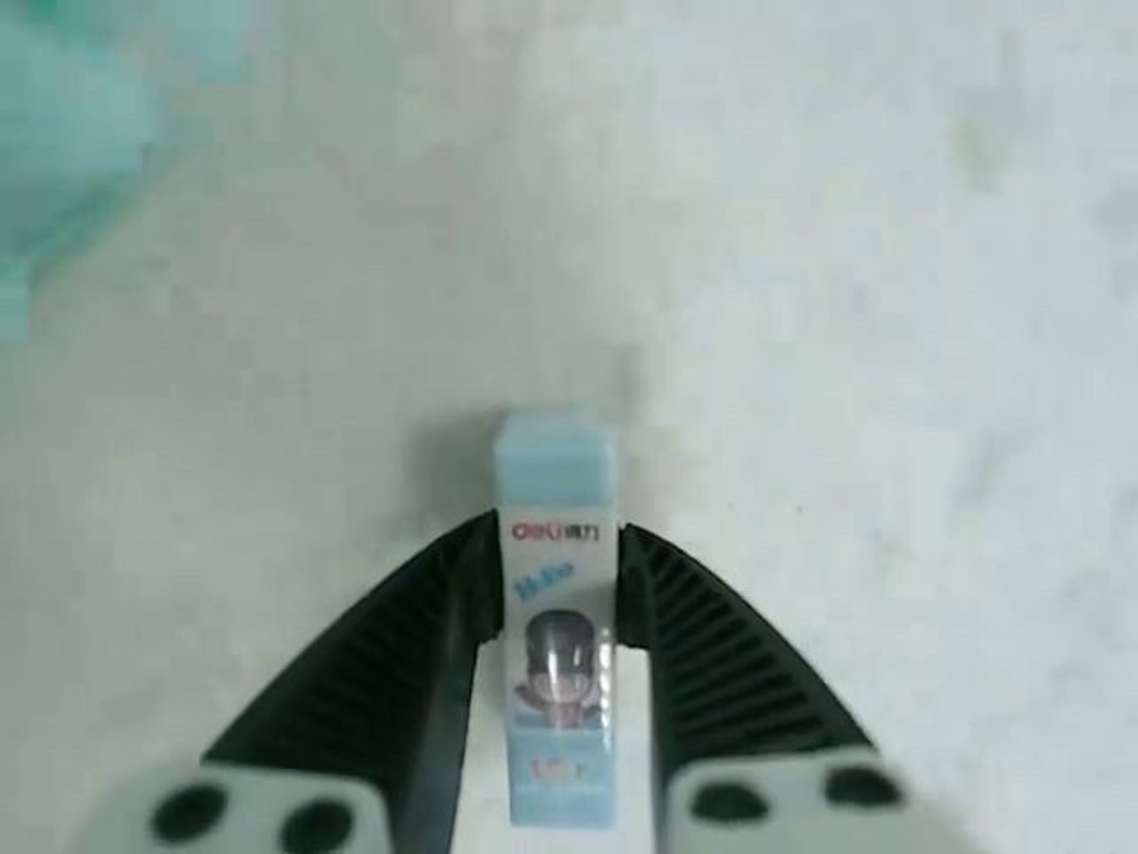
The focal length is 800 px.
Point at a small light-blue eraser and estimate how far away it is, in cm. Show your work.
Position in the image: (555, 458)
Opposite edges: (495, 459), (616, 459)
Size in the image = 616 − 495 = 121 px
Physical size ≈ 1.8 cm
Distance = focal length × physical size ÷ size in the image = 800 × 1.8 ÷ 121 = 11.9 cm
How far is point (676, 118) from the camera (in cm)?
14.1
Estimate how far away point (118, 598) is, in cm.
15.0
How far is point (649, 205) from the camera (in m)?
0.144
